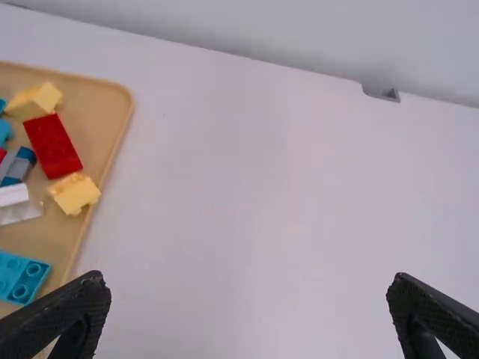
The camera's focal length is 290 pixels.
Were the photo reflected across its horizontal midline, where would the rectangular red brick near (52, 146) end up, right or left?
left

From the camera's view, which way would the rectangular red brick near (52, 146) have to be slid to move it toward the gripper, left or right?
right

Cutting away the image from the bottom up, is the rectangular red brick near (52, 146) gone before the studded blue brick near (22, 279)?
no

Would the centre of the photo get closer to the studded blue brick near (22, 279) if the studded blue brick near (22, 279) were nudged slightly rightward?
yes

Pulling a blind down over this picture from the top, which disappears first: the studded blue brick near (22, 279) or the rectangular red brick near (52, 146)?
the rectangular red brick

